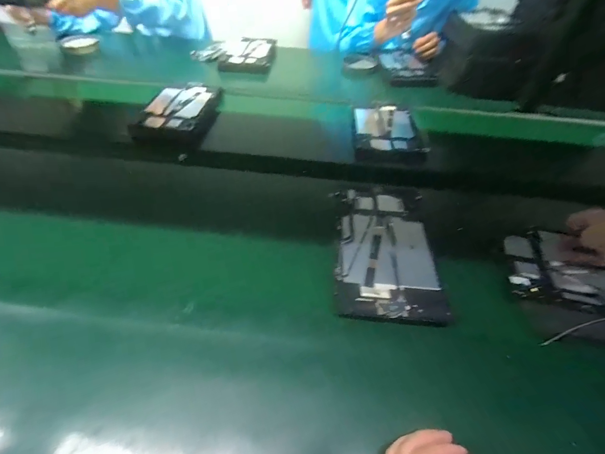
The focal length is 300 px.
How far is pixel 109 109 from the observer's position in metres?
0.772

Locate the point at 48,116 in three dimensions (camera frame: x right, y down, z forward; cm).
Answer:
(-91.2, -39.7, 106.7)

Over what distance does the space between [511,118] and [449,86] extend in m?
0.267

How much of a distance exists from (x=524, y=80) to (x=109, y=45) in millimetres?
1439

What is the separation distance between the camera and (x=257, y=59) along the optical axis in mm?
923

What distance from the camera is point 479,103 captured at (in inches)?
34.59

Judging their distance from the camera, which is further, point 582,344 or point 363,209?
point 363,209

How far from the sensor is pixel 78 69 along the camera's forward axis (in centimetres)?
116.0

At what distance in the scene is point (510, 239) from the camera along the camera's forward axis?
45.7 centimetres

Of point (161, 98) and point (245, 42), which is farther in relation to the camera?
point (245, 42)

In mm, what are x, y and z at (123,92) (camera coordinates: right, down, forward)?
(-716, -537, 1185)

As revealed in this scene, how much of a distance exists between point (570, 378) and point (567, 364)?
0.049ft

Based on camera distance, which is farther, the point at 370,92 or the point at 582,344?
the point at 370,92

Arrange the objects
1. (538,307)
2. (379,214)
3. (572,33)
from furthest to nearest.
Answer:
1. (572,33)
2. (379,214)
3. (538,307)

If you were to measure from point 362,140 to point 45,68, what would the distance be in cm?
124.9

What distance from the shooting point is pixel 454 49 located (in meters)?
0.907

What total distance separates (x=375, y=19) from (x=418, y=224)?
0.881 metres

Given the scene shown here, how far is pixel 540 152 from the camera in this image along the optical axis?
2.385 feet

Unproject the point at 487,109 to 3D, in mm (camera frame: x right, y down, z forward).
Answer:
(528, -334, 846)

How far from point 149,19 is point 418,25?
36.05 inches

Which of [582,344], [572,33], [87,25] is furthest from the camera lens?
[87,25]

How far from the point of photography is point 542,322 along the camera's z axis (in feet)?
1.263

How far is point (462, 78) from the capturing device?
89.9cm
